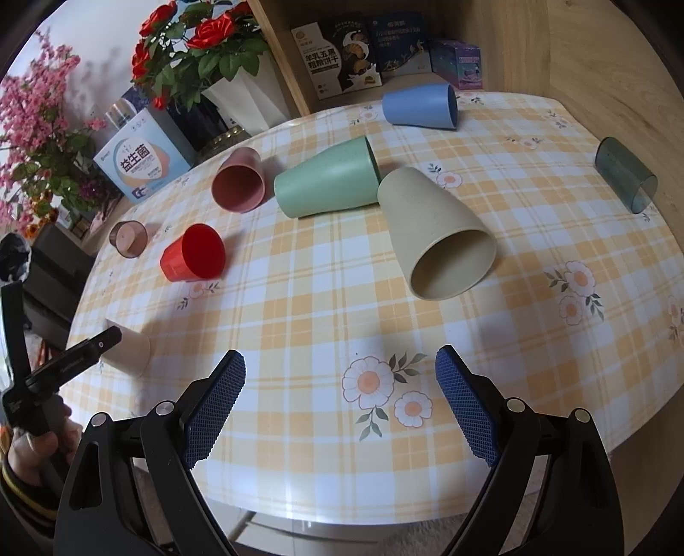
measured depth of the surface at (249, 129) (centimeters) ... 47.0
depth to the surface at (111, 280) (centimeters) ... 40.1
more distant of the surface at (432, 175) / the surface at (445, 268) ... surface at (432, 175)
